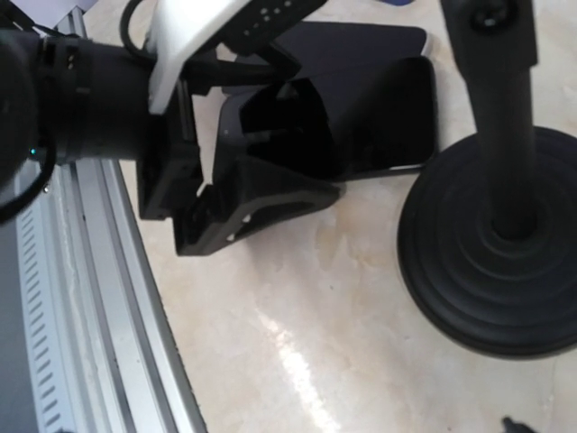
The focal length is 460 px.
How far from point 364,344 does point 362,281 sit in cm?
3.2

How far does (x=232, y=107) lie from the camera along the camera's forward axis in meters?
0.316

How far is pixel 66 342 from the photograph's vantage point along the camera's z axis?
1.022 ft

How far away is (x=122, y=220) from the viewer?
33.7 cm

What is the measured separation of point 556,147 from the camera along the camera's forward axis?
0.636 ft

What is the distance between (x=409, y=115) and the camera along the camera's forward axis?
24.7 cm

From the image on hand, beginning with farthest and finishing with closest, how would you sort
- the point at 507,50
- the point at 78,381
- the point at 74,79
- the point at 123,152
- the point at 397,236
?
the point at 78,381, the point at 397,236, the point at 123,152, the point at 74,79, the point at 507,50

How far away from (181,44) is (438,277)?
0.148 m

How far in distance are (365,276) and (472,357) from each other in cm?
6.7

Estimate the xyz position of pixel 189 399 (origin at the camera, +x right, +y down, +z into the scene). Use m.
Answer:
(-0.054, 0.104, 0.249)

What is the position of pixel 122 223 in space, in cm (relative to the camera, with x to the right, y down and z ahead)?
(-12.2, 0.5, 33.6)

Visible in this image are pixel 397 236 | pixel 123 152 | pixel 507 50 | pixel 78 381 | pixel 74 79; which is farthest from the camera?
pixel 78 381

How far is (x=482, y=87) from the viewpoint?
4.20 inches

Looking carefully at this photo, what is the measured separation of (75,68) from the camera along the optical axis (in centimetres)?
18.2

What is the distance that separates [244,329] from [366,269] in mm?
76

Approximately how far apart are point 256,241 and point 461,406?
0.145 m

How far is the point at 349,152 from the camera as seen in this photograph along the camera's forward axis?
25.7 centimetres

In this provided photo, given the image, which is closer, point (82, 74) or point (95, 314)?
point (82, 74)

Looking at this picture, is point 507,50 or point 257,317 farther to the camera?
point 257,317

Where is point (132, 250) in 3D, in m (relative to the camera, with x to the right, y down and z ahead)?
(-0.108, 0.024, 0.318)

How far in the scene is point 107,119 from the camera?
19.2 cm

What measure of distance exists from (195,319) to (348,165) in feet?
0.419

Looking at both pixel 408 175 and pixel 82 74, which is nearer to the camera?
pixel 82 74
